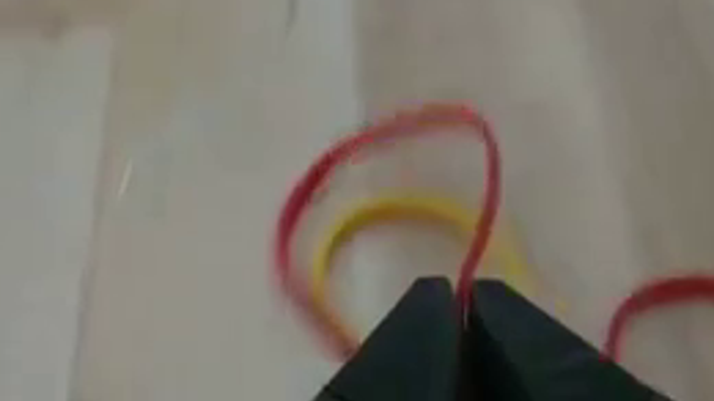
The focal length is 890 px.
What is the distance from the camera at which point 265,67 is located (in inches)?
6.57

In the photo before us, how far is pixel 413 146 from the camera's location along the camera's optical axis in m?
0.156

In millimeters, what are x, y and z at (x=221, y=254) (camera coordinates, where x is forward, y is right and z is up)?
(144, -22, -8)

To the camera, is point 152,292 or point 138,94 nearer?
point 152,292

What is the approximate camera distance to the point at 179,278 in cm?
14.1

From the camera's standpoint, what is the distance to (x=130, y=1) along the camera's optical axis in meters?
0.177

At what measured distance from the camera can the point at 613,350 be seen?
13.4 cm

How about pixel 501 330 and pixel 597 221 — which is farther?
pixel 597 221

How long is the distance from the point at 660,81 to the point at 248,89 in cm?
7.7

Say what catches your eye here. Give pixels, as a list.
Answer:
- red rubber band [391,182]

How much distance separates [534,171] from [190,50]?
68mm

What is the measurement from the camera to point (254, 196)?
0.493ft

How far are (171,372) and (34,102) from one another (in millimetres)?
61

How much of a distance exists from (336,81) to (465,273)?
46 millimetres

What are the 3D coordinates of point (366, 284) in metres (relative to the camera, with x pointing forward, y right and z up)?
(0.141, 0.002, -0.013)

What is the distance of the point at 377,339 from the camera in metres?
0.087

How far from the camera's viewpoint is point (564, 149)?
0.511 ft
